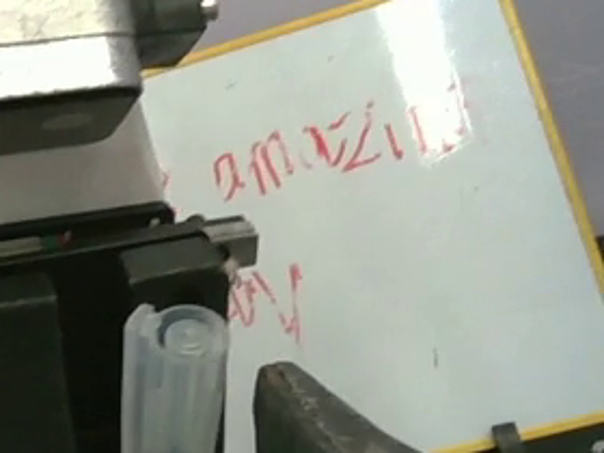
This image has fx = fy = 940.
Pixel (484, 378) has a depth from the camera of 55.8 cm.
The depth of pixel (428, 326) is 56.3 cm.
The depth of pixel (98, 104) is 16.3 cm.
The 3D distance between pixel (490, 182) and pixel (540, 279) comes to 6.2 cm.
